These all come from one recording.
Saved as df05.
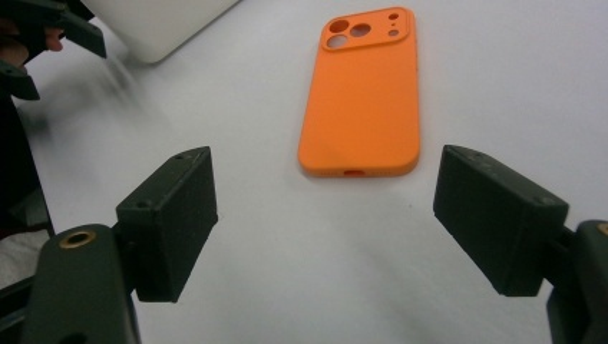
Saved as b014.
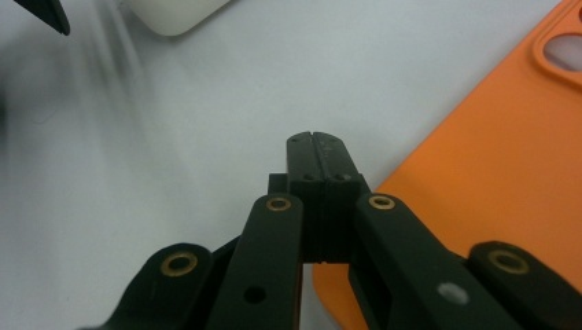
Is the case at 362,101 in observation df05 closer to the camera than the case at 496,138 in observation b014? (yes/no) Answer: no
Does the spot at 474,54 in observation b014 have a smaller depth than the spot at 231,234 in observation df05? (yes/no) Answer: yes
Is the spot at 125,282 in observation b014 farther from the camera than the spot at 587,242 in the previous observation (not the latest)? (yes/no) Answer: yes
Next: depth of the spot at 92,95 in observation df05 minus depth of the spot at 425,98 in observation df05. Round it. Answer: 5 inches
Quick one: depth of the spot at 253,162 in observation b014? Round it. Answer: 5 inches
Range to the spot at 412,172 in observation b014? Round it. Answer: 4 inches
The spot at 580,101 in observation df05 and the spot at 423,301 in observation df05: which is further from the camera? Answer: the spot at 580,101 in observation df05
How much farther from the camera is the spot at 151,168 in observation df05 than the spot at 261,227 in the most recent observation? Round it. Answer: 7 inches
